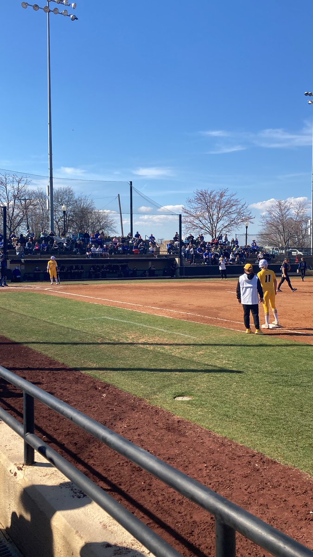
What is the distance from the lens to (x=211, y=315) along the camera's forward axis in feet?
55.2

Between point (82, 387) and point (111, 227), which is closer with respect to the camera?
point (82, 387)

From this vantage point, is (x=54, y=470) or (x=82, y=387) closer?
(x=54, y=470)

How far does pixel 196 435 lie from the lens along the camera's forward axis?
5621mm

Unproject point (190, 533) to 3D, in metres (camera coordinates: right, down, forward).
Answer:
(0.25, 1.89, 3.55)

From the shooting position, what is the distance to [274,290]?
14.2 metres

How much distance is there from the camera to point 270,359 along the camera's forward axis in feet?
31.9

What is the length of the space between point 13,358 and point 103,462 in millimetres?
5352

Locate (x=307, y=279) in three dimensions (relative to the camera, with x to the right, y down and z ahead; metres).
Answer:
(11.87, 0.09, 37.72)

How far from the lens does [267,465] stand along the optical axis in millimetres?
4797

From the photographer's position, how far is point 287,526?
367 centimetres

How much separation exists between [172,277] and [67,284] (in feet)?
41.3

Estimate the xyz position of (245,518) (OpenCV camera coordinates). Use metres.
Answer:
(0.32, 0.85, 1.70)

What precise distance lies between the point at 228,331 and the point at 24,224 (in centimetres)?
4609

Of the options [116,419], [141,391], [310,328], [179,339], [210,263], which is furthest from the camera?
[210,263]

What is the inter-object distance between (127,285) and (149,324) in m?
16.7

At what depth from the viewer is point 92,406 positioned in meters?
6.66

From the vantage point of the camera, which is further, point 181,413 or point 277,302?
point 277,302

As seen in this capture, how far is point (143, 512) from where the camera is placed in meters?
3.88

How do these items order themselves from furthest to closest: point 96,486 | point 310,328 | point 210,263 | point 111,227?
point 111,227 → point 210,263 → point 310,328 → point 96,486

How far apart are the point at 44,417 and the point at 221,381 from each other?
10.2ft

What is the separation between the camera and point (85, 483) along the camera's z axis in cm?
284

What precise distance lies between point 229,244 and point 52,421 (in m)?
46.1
